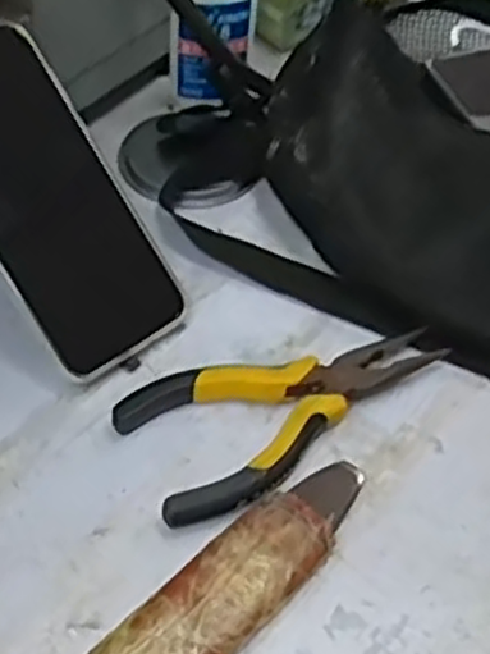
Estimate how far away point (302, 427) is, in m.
0.404
